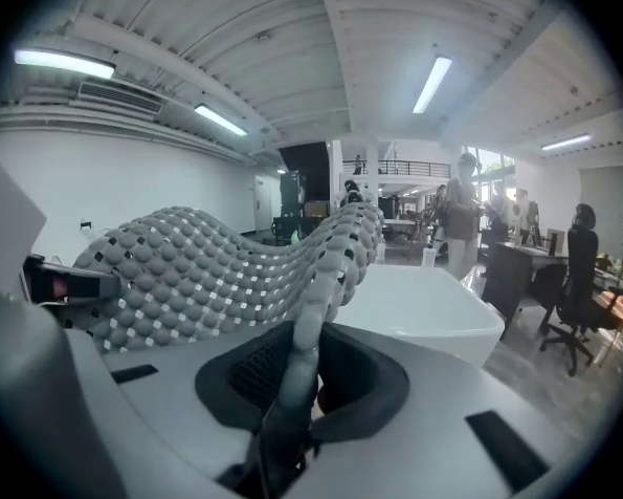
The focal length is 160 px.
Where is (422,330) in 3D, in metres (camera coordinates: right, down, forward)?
(0.416, 0.306, 0.487)

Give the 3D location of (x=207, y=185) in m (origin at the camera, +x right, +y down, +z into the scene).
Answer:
(-2.431, -1.505, 3.148)

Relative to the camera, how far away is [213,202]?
337.2 centimetres

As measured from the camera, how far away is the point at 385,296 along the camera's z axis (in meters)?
0.764

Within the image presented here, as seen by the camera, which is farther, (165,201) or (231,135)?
(231,135)

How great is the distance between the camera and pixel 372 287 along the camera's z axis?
2.816ft

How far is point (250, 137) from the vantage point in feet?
10.083

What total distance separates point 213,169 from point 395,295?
4322 millimetres

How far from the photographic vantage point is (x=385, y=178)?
7276 mm

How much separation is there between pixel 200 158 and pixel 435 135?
5228 mm

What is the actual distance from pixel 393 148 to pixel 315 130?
19.406 ft

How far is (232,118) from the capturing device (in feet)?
7.398

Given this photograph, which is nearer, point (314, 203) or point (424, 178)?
point (314, 203)

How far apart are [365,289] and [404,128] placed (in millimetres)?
3707

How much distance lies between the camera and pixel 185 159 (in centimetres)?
248.3

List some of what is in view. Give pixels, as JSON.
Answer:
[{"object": "mat", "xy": [206, 267]}]

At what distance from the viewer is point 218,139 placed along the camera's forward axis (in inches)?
114.48

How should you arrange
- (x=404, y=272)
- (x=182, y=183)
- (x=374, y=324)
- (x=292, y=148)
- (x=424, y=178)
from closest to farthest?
(x=374, y=324), (x=404, y=272), (x=182, y=183), (x=292, y=148), (x=424, y=178)
